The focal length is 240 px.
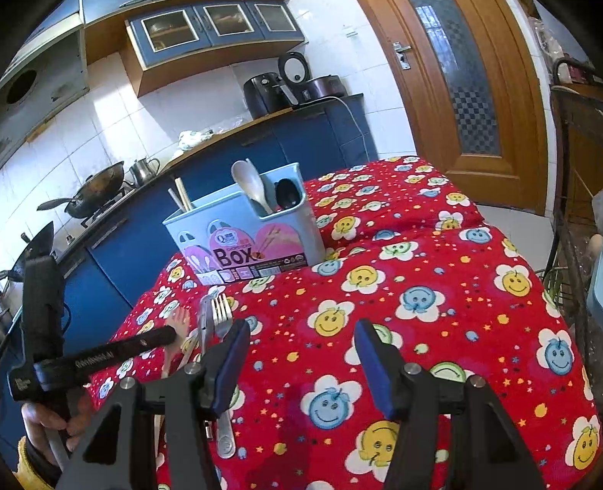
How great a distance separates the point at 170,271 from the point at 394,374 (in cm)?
45.6

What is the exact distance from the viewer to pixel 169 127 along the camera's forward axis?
40.98 inches

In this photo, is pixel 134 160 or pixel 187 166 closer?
pixel 187 166

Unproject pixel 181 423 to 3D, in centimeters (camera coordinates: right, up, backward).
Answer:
(-3.4, -4.9, -4.5)

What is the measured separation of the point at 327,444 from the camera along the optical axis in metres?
0.098

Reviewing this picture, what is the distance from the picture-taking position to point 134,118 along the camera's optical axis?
2.922 feet

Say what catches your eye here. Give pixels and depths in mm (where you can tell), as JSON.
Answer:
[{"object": "knife", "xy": [203, 317], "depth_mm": 246}, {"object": "box", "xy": [243, 243], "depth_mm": 264}, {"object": "wooden door", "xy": [469, 85]}, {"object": "metal rack", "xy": [569, 235]}]

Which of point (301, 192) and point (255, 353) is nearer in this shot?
point (255, 353)

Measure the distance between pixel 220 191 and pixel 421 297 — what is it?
27.5 cm

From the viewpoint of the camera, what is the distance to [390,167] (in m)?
0.444

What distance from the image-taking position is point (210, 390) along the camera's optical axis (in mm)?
65

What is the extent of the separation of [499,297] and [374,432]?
0.434 ft

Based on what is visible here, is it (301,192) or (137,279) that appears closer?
(301,192)

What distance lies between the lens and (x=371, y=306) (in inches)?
7.03

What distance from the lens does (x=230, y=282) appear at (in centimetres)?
30.4

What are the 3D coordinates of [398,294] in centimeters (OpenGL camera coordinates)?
(8.0, -3.9, -17.8)

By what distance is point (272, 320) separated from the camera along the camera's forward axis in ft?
0.693

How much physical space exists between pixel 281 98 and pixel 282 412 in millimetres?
1348
